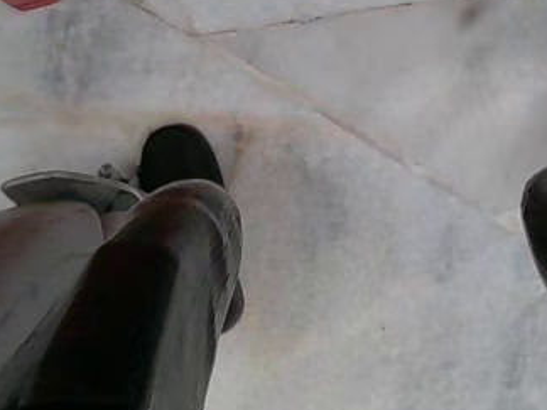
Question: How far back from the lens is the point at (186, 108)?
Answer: 63.6 cm

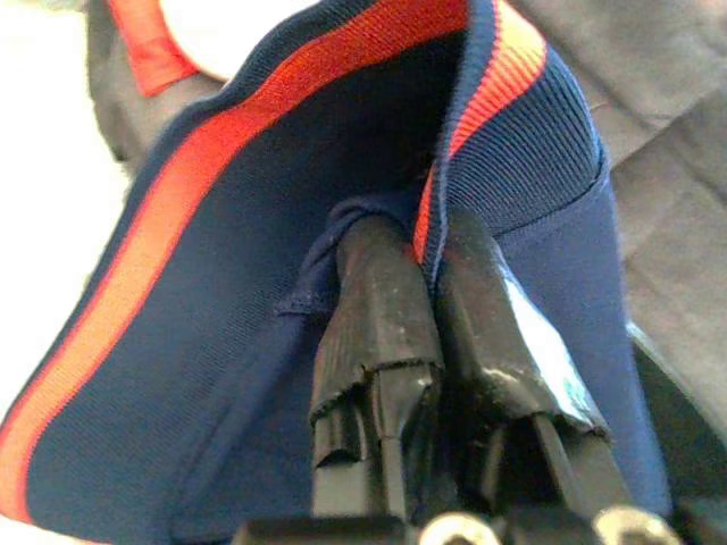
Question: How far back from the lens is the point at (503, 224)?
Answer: 9.9 cm

